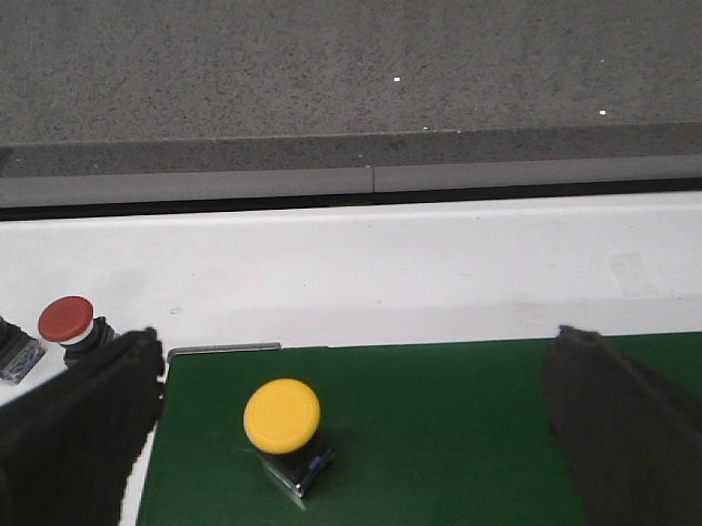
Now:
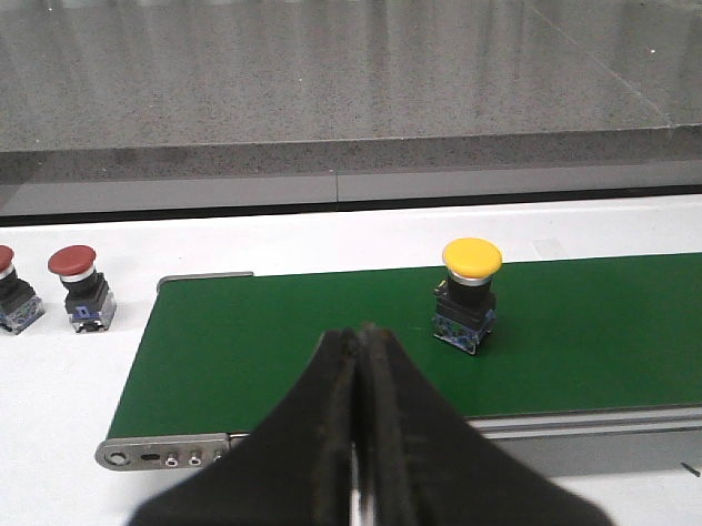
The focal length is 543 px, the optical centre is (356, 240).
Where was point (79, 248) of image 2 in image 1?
[73, 301]
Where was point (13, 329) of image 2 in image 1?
[12, 378]
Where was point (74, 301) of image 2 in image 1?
[75, 359]
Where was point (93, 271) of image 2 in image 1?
[93, 324]
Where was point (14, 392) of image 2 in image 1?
hidden
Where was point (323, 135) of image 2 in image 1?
[359, 126]
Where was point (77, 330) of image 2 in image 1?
hidden
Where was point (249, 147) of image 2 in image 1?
[268, 142]
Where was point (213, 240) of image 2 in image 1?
[231, 247]
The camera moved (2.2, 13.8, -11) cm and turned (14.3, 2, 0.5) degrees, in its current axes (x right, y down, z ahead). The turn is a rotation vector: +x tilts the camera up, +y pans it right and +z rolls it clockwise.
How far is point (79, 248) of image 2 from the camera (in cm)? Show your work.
Same point in image 1: (73, 301)
Lens distortion: small
Corrected for the turn = (73, 301) rotated by (-14.3, -2, -0.5) degrees = (30, 451)
Shift in y = 451 - 248 = 203 px
Pixels from centre = 451 - 240 = 211 px
Depth = (focal length · move down - pixels from centre · move ahead) / shift = (543 · 13.8 - 211 · (-11)) / 203 = (7493.4 - (-2321)) / 203 = 9814.4 / 203 = 48.3 cm
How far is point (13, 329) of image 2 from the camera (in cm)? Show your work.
Same point in image 1: (12, 378)
Lens distortion: small
Corrected for the turn = (12, 378) rotated by (-14.3, -2, -0.5) degrees = (-52, 545)
Shift in y = 545 - 329 = 216 px
Pixels from centre = 545 - 240 = 305 px
Depth = (focal length · move down - pixels from centre · move ahead) / shift = (543 · 13.8 - 305 · (-11)) / 216 = (7493.4 - (-3355)) / 216 = 10848.4 / 216 = 50.2 cm
